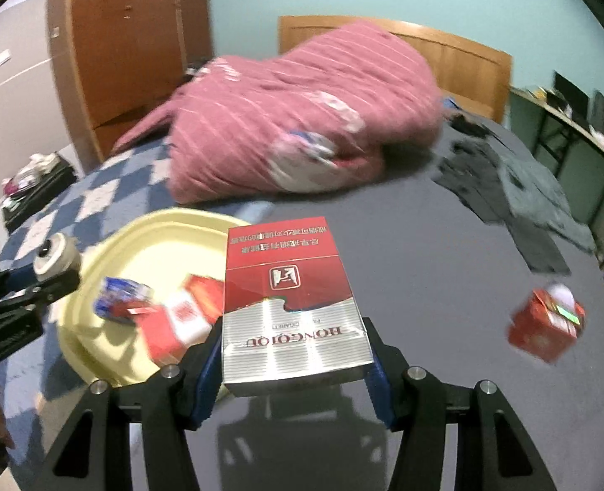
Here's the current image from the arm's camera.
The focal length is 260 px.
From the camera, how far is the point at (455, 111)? 93.3 centimeters
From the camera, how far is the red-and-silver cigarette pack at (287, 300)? 10.2 centimeters
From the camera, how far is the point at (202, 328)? 19.2 centimeters
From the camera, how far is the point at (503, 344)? 21.7 centimeters
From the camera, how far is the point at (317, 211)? 39.9 centimeters
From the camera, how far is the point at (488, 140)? 76.2 centimeters
